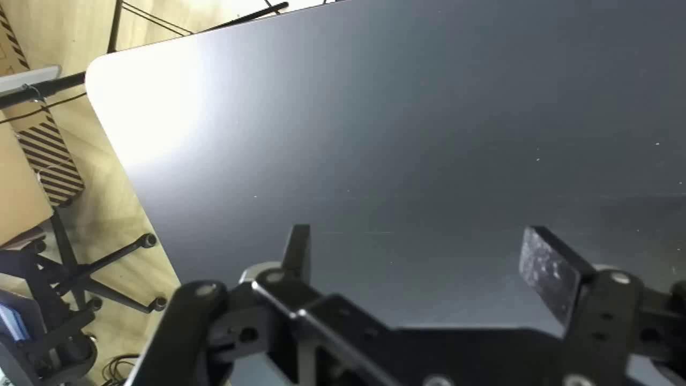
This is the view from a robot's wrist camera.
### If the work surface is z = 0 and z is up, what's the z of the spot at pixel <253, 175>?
Its height is 0.0 cm.

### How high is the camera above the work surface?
The camera is at 47.0 cm.

